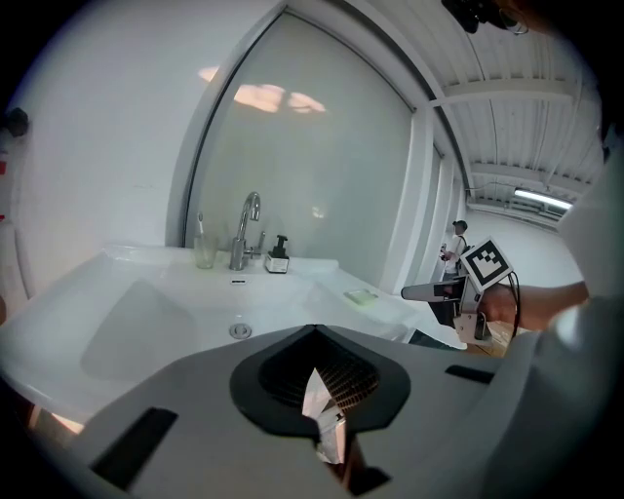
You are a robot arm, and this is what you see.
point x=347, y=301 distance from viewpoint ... 18.4 inches
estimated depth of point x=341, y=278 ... 26.5 inches
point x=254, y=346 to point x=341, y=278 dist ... 24.8 inches
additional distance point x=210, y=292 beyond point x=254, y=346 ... 12.5 inches
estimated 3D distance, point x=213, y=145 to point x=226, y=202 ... 10.3 inches
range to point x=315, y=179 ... 30.0 inches
